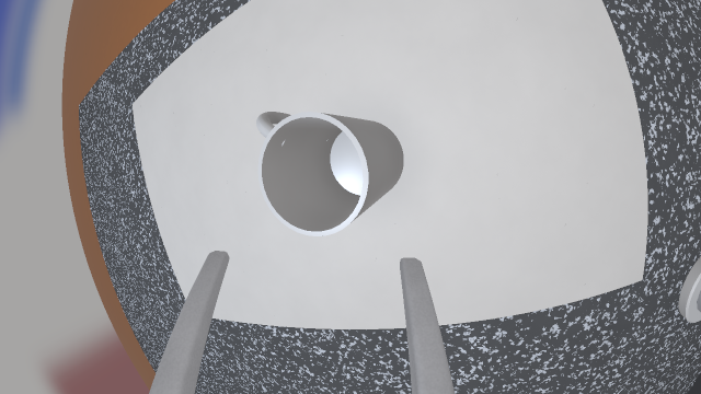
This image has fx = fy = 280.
**Relative to my gripper, is the surface at <584, 173> on the left or the right?**
right

**How long is a straight line from the fingertips to the mug? Round it.**
0.16 m

**Which way should I jog the tool to line it up with the surface at <440, 125>, left or right?**
right

**left/right distance from the fingertips to the surface at <441, 49>
Round it.**
0.09 m to the right

**Tell me how far into the scene the surface at <584, 173> sits, measured from the camera. Round it.**
0.18 m

